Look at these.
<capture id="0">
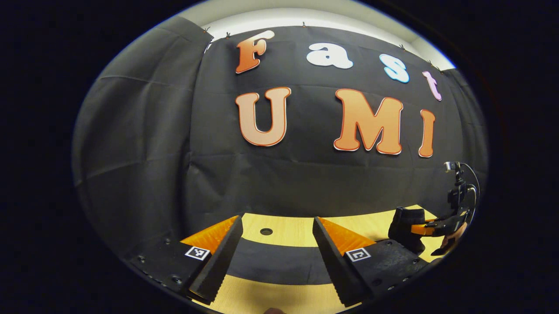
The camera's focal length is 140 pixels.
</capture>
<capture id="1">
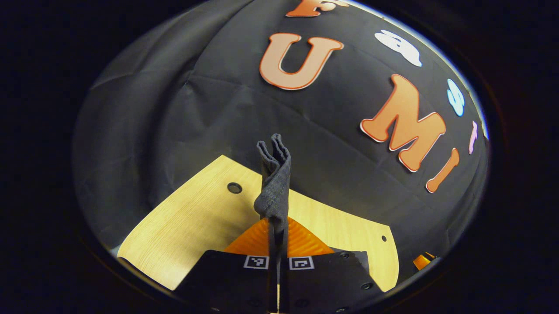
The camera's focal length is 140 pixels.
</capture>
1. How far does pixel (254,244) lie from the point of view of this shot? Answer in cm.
8.0
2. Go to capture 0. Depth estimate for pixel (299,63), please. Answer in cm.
48.4
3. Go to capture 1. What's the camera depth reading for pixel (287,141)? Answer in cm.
43.4
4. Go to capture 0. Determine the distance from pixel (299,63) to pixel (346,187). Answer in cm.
69.0
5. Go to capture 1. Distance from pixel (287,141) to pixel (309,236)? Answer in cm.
36.9
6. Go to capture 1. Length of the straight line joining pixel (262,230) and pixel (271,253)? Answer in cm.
3.3
